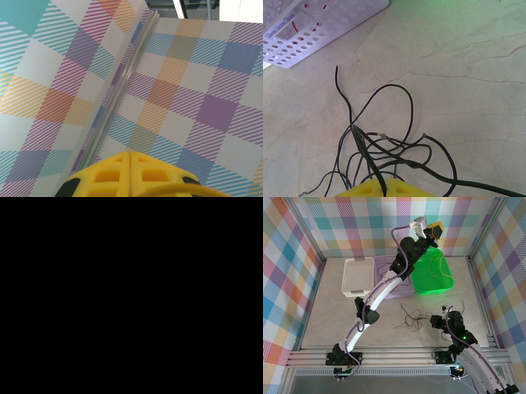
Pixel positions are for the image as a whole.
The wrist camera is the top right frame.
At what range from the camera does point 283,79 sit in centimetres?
39.7

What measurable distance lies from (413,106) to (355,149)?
8.1cm

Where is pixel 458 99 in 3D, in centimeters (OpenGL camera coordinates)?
(5.2, -0.1, -18.4)

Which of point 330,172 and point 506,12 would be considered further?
point 330,172

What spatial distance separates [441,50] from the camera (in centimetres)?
20.8

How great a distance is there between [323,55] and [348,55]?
0.210ft

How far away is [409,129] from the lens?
0.202 meters

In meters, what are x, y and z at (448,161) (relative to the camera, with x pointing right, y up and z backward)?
(0.042, -0.049, -0.174)

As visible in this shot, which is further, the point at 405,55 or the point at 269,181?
the point at 269,181

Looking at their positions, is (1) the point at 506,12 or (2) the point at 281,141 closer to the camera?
(1) the point at 506,12

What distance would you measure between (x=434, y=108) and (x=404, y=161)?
0.178 feet

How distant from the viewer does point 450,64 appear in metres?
0.199

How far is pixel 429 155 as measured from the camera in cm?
18.5

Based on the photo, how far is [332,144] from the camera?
10.34 inches

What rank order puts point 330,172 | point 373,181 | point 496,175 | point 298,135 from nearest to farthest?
point 373,181 < point 496,175 < point 330,172 < point 298,135

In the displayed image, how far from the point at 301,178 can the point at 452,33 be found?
0.823 ft

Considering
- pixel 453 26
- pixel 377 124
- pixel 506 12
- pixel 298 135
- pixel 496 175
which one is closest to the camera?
pixel 496 175

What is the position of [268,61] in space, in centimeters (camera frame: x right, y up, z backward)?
(-20.6, 6.2, -35.3)

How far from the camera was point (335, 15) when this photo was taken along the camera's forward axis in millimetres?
272

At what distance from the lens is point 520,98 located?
0.157 m

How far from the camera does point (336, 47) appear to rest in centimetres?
31.6

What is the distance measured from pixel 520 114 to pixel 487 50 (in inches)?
2.27

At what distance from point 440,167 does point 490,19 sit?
12.7 centimetres
